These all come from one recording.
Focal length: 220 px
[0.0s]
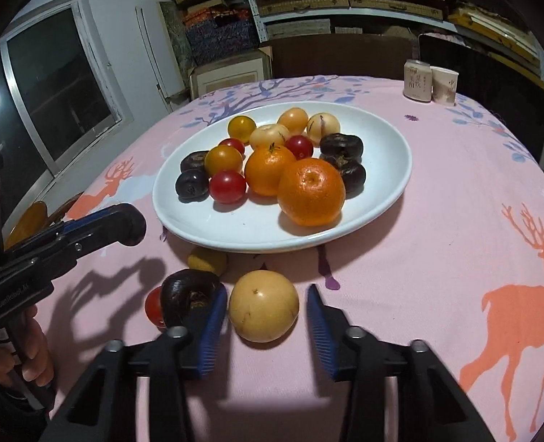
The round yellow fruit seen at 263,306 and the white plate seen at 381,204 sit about 0.09 m from each other.
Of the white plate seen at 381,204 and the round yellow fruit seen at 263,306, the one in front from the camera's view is the round yellow fruit.
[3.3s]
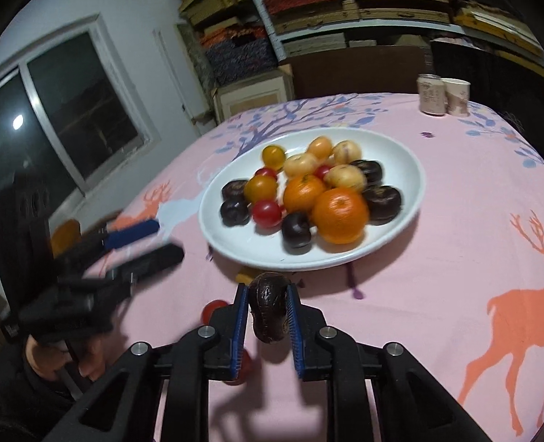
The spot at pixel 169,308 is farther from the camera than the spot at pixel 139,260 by 0.08 m.
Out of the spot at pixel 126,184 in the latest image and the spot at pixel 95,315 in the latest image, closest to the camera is the spot at pixel 95,315 in the latest image.
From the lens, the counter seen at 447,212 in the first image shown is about 0.15 m away.
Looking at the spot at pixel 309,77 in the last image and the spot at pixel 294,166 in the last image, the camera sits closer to the spot at pixel 294,166 in the last image.
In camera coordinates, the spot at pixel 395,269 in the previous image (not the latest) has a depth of 0.13 m.
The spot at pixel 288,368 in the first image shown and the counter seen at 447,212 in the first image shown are 0.18 m apart.
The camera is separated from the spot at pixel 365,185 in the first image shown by 0.18 m.
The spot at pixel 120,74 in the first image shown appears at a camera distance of 0.91 m.
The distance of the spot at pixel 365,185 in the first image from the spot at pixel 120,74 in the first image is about 1.54 m.
